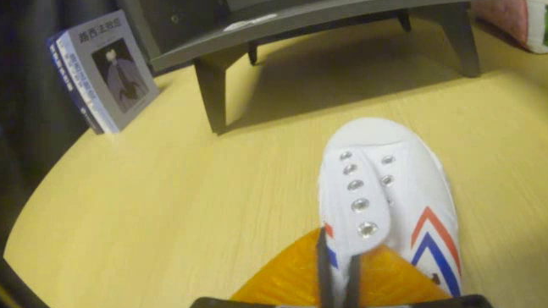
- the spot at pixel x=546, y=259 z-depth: 10 centimeters
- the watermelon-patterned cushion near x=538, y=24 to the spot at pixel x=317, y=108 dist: 37 centimeters
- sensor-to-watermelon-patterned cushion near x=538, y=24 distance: 22 centimeters
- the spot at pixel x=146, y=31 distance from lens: 26 centimeters
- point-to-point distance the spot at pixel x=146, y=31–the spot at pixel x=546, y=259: 42 centimeters
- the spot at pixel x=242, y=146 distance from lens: 33 centimeters
